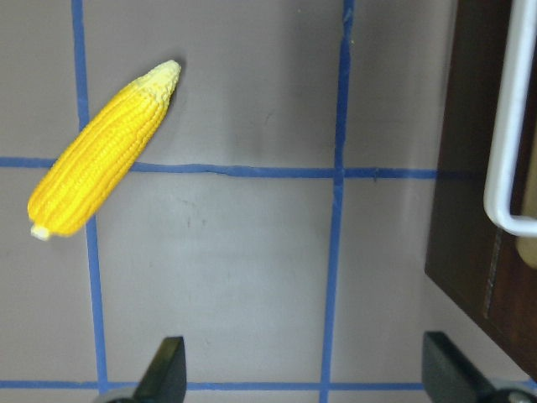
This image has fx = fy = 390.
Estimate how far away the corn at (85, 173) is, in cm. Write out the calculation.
Actual size ≈ 19.3 cm
Opposite edges: (36, 236), (174, 61)
Apparent size = √((174 - 36)² + (236 - 61)²) = 223 px
Distance from the camera = focal length × actual size / apparent size = 390 × 19.3 / 223 = 33.8 cm
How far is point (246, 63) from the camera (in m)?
0.348
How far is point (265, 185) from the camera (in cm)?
37.2
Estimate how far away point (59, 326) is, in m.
0.395
